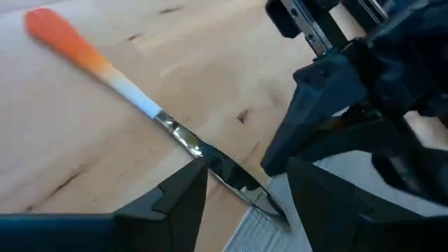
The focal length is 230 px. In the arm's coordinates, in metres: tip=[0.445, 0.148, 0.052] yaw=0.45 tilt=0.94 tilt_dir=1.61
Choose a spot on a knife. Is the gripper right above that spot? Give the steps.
Knife: at (190, 143)
Spot straight below the gripper: (202, 190)
Offset right in the image: about -0.011 m
Offset up in the image: about 0.032 m
Image right, in the arm's axes = (cos(yaw), sin(yaw)) = (cos(0.45), sin(0.45)) = (0.900, 0.435)
Image up, in the arm's axes = (-sin(yaw), cos(yaw)) = (-0.435, 0.900)
Move = offset right * image right + offset up * image up = -0.011 * (0.900, 0.435) + 0.032 * (-0.435, 0.900) = (-0.024, 0.024) m
Goal = tip + move = (0.445, 0.148) + (-0.024, 0.024) = (0.421, 0.172) m
Length of the move = sqrt((-0.024)^2 + 0.024^2) = 0.034 m
Lined up (within 0.02 m)? 0.034 >= 0.02, so no
